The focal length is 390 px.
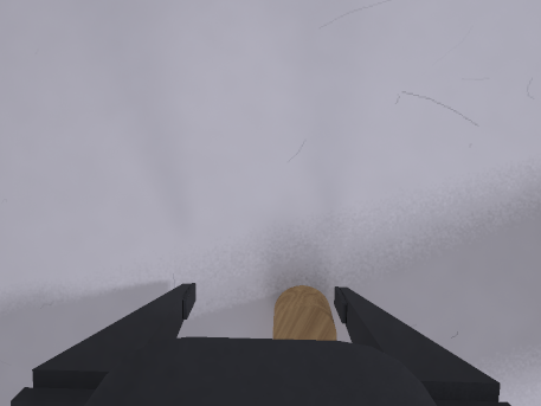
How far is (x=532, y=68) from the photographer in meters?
0.165

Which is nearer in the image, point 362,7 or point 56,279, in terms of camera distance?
point 362,7

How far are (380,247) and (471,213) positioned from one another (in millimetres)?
43

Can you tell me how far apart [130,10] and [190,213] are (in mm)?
94

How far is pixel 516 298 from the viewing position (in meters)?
0.184

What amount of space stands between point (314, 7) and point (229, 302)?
14.0 centimetres

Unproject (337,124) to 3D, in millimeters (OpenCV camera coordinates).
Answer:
(30, -35, 172)

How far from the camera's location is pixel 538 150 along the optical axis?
0.171 m

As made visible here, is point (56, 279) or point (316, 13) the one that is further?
point (56, 279)

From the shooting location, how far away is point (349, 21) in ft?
0.538

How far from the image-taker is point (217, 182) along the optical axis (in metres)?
0.178

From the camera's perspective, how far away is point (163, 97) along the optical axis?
172 millimetres

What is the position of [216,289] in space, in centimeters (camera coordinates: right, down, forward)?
(-2.7, 4.2, 18.8)

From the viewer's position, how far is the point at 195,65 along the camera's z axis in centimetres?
16.9

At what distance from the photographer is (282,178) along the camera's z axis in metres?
0.177

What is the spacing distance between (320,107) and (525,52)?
0.286 feet

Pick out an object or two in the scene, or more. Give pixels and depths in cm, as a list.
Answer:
- cylinder (303, 315): 16.5 cm
